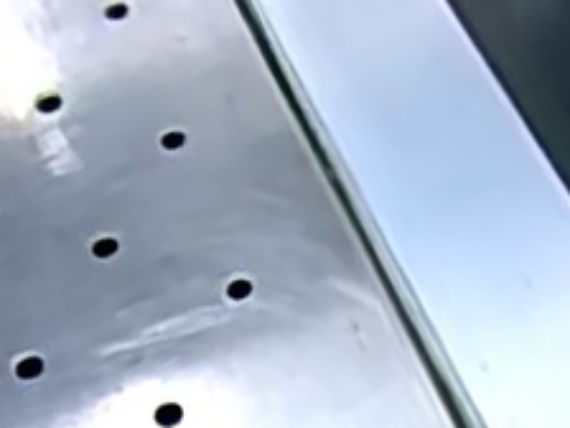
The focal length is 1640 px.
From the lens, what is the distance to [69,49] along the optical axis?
357 mm

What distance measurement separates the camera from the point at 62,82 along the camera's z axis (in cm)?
35.2

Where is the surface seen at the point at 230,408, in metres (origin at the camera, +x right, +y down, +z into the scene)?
(-0.010, 0.035, 0.297)

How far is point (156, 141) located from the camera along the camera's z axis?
13.29 inches

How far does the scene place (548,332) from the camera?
346mm

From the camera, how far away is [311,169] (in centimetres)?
32.6

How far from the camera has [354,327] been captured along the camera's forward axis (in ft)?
0.99

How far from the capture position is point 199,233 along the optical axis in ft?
1.05

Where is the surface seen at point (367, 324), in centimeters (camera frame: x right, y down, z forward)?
(1.5, 2.0, 30.3)

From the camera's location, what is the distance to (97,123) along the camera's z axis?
1.126 feet

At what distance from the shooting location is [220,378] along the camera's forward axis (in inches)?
11.89
